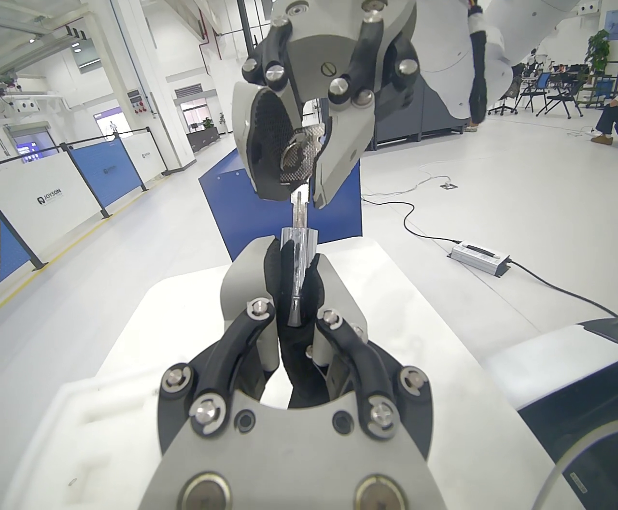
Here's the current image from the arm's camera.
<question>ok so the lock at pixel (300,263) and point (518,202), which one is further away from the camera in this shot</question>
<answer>point (518,202)</answer>
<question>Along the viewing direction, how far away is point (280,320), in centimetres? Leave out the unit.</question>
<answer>10.9</answer>
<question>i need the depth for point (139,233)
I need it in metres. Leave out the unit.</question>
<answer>2.756</answer>
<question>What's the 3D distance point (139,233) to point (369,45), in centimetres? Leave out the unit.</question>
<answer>329.4</answer>
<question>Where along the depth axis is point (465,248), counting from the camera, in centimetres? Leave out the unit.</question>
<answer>131.3</answer>
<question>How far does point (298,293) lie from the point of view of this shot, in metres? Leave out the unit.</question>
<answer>0.109</answer>
